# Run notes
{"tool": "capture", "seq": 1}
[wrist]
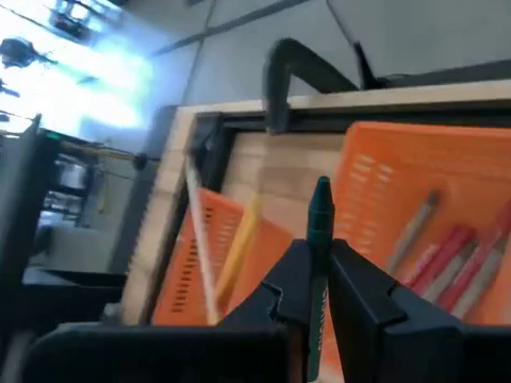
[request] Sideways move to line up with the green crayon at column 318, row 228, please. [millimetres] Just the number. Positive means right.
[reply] -2
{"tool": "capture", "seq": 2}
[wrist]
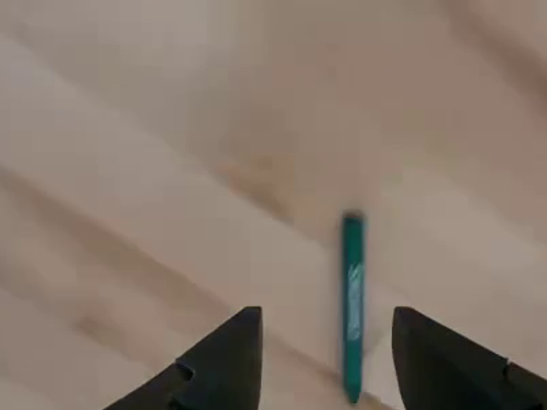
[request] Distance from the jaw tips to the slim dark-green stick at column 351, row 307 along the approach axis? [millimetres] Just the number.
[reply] 60
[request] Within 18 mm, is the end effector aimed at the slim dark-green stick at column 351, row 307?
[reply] No.
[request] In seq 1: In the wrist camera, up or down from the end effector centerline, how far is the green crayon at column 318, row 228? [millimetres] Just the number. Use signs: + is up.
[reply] 11
